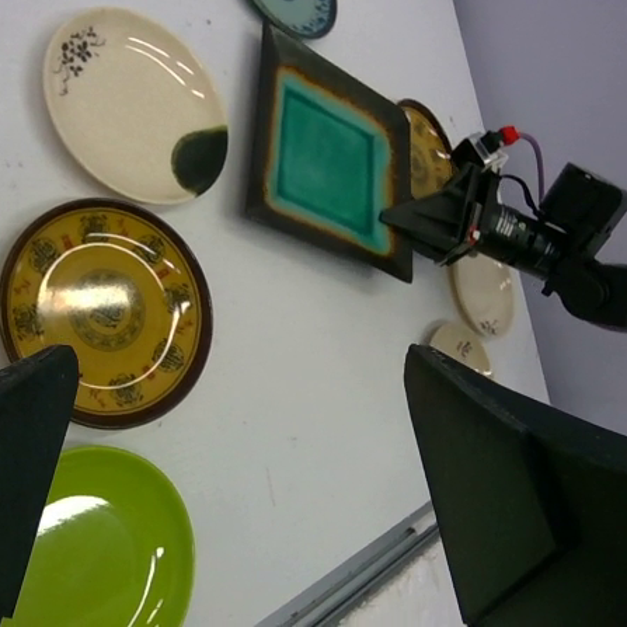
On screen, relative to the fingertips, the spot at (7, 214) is higher.
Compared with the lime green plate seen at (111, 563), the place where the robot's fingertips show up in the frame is higher.
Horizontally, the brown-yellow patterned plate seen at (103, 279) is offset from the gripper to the left.
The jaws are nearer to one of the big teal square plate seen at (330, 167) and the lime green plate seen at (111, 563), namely the lime green plate.
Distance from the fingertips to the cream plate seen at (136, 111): 30.8 centimetres.
